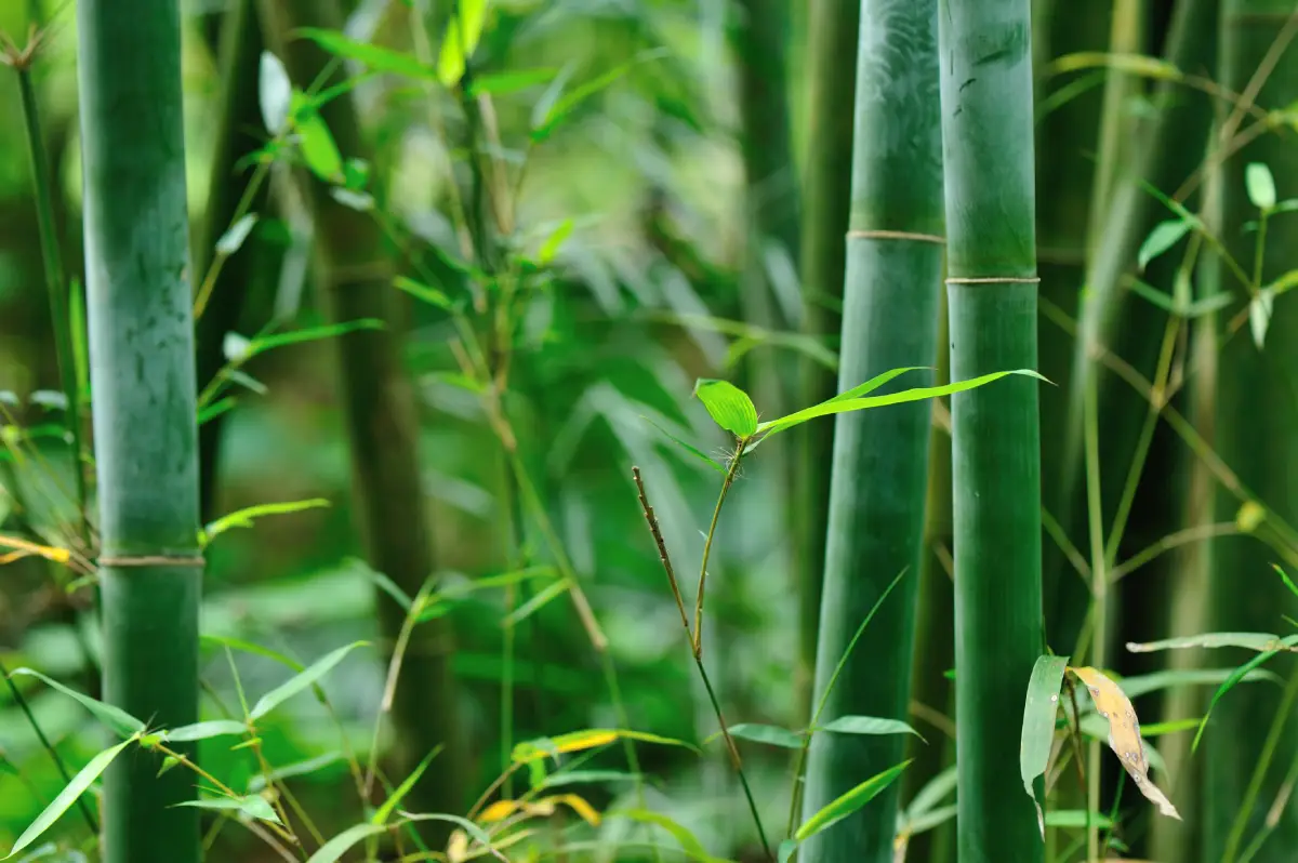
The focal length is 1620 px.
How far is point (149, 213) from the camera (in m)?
0.993
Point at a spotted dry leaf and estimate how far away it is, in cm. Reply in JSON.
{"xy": [1124, 733], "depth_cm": 82.6}
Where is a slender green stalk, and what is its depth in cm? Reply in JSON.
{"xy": [57, 290], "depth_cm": 109.8}
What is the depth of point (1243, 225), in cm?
128.1
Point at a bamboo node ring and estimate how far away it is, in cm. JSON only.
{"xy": [150, 560], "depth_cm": 99.0}
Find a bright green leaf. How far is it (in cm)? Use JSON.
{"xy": [1040, 722], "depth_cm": 83.6}
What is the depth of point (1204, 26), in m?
1.284
